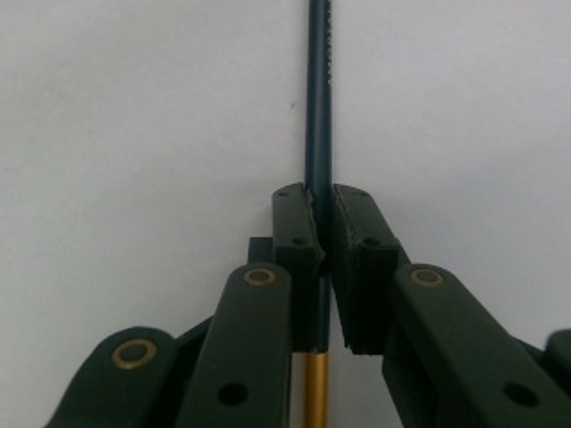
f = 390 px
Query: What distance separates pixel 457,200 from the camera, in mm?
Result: 114
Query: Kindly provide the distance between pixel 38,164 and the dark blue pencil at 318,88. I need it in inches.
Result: 3.4
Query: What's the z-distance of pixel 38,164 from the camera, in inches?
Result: 4.5
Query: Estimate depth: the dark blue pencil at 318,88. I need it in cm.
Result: 11.0
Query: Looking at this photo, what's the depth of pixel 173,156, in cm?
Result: 11.4
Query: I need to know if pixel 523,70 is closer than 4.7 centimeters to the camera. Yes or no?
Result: No
